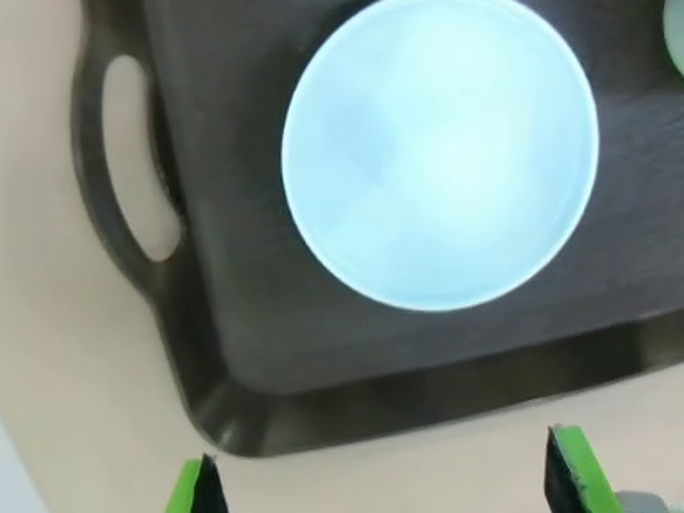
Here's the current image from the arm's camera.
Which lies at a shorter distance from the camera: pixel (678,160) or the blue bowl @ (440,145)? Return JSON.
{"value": "blue bowl @ (440,145)"}
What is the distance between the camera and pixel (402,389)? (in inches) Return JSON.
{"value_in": 11.7}
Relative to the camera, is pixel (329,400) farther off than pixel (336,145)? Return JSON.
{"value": true}
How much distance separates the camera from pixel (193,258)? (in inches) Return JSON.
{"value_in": 10.1}
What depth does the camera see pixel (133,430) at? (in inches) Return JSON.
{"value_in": 11.2}
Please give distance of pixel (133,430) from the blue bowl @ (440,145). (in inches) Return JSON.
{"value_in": 8.0}
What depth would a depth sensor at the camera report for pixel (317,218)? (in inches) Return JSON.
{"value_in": 9.0}
